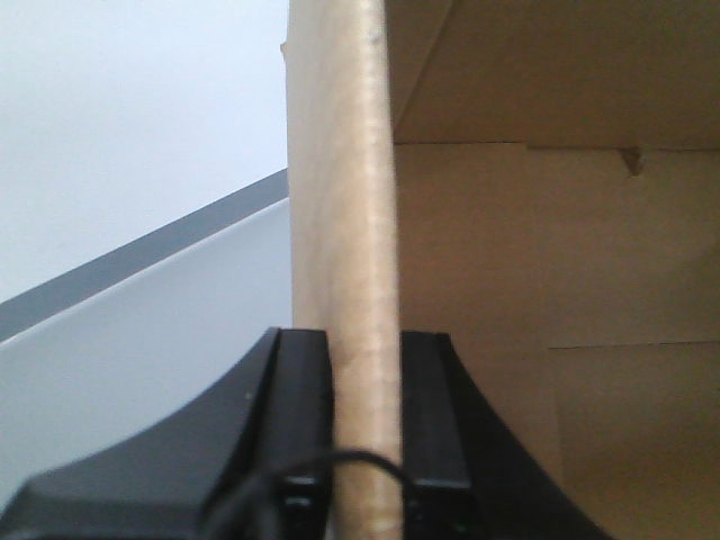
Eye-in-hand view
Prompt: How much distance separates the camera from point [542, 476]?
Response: 2.9 in

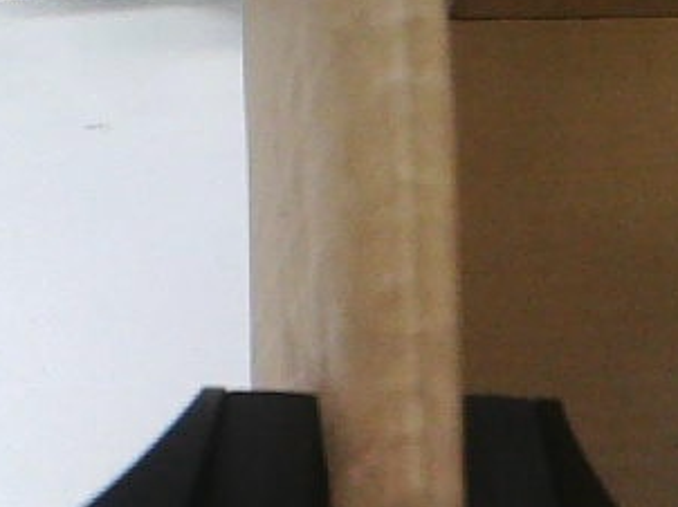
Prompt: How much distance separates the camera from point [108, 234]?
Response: 24.3 in

